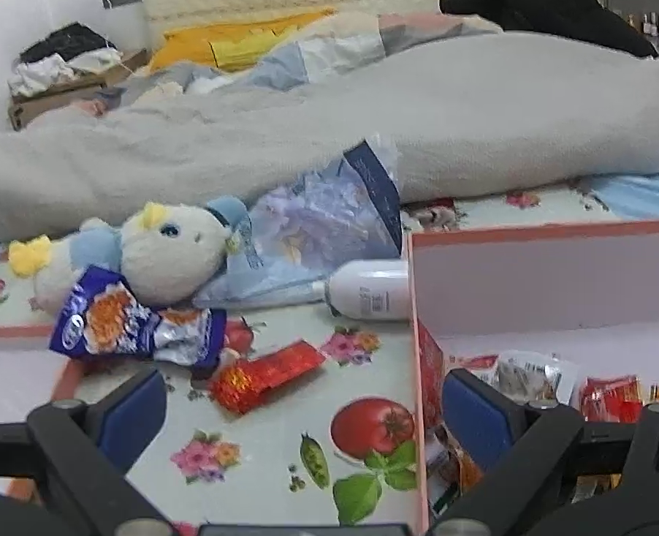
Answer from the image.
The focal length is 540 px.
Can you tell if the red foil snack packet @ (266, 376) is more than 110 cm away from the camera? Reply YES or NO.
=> NO.
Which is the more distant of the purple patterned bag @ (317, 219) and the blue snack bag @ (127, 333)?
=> The purple patterned bag.
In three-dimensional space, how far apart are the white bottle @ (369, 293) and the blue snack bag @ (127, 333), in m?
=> Roughly 0.242 m.
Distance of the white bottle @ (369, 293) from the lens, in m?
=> Roughly 0.528 m.
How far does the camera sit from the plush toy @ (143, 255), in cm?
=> Roughly 55.6 cm.
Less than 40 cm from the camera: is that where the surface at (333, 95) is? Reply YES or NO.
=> NO.
